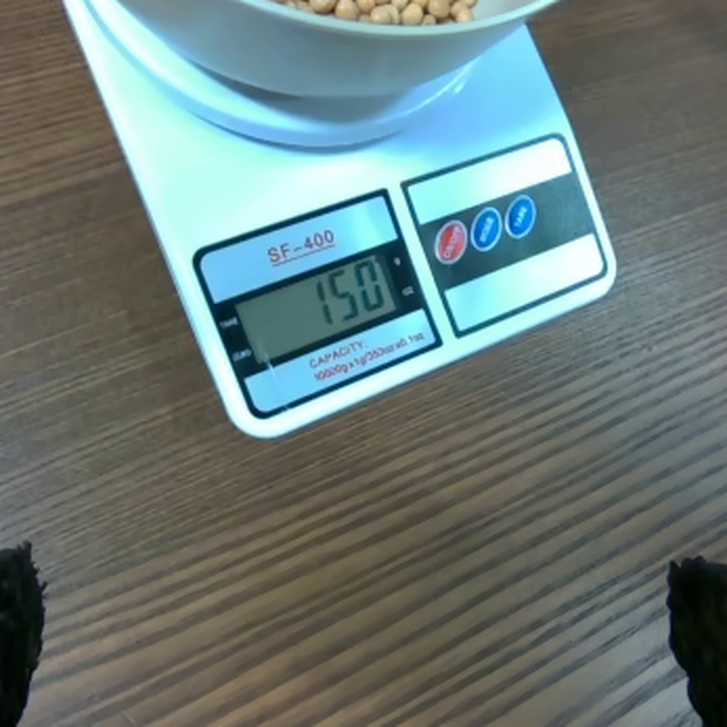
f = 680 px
<question>lateral offset of the small white scale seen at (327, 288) from the end effector's fingertips. Give it in cm.</question>
<answer>1.4 cm left.</answer>
<question>The small white scale is how far from the camera? Give it in cm.</question>
<answer>Approximately 21.8 cm.</answer>
